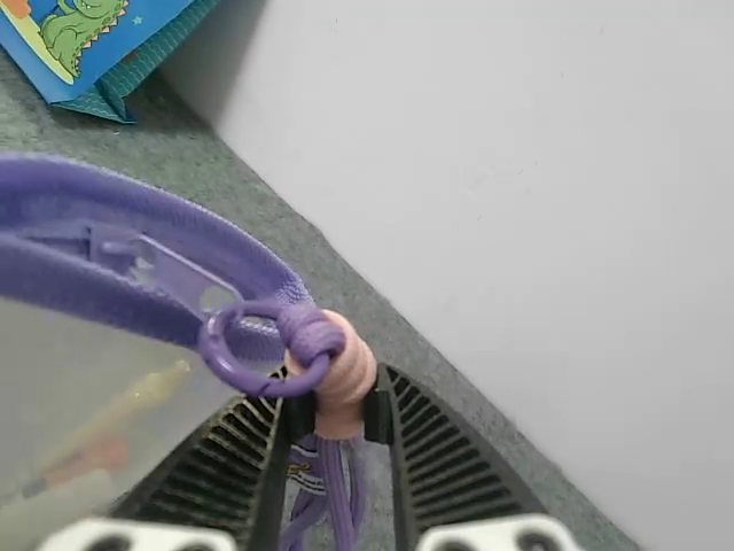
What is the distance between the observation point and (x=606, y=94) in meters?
0.381

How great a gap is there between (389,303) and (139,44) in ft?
1.073

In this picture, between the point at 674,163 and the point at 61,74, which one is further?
the point at 61,74

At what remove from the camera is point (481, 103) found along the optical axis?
0.430m

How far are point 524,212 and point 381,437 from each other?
0.356m

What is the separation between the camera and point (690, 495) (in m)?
0.422

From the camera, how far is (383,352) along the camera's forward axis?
1.473ft

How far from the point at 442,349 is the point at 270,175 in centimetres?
26.4

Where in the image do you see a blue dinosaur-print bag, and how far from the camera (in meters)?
[93, 39], 0.459 meters

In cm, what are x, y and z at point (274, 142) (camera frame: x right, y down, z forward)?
(-11.0, -14.3, 55.4)

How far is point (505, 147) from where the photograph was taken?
1.407 feet

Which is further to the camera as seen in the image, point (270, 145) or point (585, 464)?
point (270, 145)

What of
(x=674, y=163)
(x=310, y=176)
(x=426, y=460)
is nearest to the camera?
(x=426, y=460)

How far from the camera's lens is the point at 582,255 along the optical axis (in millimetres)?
420

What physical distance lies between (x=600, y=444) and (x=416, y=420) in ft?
1.348

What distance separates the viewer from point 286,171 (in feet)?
1.821

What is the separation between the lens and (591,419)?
17.67 inches

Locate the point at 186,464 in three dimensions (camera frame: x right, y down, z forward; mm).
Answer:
(-32, 31, 86)

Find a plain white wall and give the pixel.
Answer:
(515, 172)
